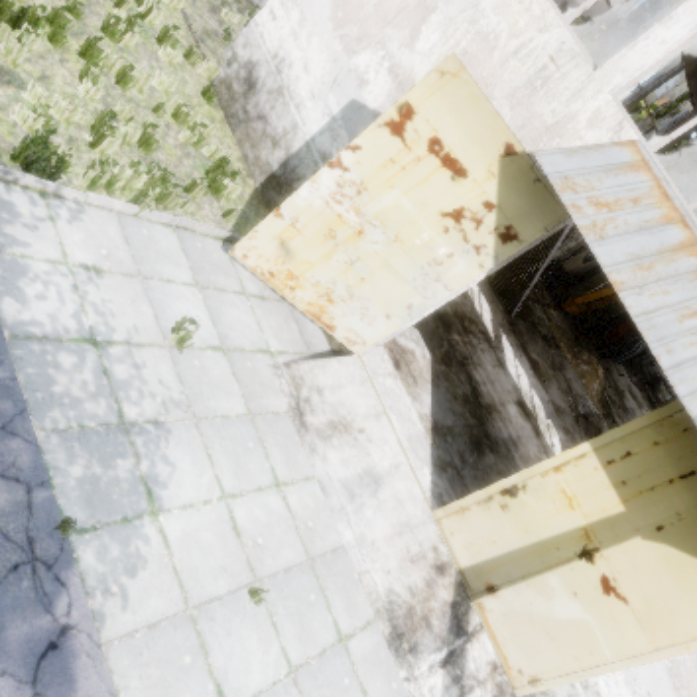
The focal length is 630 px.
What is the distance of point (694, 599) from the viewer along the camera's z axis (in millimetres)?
7757

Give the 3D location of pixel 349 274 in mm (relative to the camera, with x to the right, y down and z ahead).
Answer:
(1, -1042, 9305)

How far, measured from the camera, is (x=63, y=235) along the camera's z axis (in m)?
7.24

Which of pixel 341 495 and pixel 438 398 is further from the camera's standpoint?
pixel 438 398

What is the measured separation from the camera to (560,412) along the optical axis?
744 inches

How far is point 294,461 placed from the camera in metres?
8.36

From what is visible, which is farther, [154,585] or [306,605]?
[306,605]

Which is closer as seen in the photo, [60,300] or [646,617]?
[60,300]

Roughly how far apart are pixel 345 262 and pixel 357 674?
17.8ft

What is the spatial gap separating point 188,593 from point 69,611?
1238mm

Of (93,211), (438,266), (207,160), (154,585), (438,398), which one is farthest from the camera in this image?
(438,398)

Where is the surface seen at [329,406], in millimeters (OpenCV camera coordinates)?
(-293, 906, 9446)

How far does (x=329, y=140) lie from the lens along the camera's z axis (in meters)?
11.0

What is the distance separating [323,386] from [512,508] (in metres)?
3.29

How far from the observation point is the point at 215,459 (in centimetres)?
722

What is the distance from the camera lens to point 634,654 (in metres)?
8.06

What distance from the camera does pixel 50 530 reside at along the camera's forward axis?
205 inches

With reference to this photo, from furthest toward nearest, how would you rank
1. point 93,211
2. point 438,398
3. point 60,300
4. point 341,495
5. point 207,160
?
point 438,398
point 207,160
point 341,495
point 93,211
point 60,300

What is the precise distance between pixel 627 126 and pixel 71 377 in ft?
24.5

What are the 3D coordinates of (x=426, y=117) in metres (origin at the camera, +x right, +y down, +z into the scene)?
(0.91, -2.72, 7.78)

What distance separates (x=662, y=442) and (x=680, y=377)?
5.66 ft

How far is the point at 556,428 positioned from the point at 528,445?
3.06m

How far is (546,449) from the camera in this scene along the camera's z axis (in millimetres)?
15956
